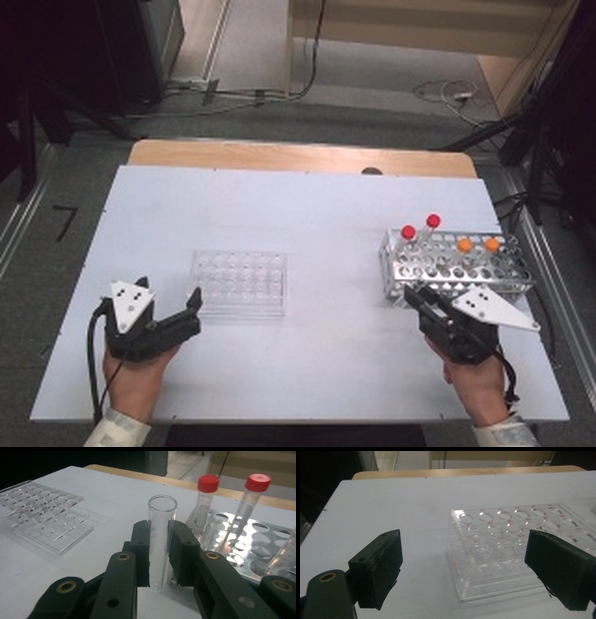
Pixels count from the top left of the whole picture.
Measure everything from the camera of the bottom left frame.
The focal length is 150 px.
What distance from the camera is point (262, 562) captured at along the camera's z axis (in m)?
0.15

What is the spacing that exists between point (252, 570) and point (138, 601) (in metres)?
0.13

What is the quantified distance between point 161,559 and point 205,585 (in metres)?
0.03

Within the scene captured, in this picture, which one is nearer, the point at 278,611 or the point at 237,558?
the point at 278,611

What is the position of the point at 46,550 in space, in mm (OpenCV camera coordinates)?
(-177, 27, 265)

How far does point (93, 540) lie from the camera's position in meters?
0.28

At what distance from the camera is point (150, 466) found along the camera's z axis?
1635 mm

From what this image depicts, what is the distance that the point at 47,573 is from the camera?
229 mm

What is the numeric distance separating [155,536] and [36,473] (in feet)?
3.43

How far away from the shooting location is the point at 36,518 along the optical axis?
22.0 cm

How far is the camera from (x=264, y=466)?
1.17m

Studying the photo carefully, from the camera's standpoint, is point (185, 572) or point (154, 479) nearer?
point (185, 572)

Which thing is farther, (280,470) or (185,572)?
(280,470)

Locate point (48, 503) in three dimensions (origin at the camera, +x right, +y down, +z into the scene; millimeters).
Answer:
(-165, -52, 250)

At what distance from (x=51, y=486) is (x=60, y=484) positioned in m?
0.03

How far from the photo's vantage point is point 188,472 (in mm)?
2370

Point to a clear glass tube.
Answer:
[161, 538]

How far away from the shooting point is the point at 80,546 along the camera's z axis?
271 mm
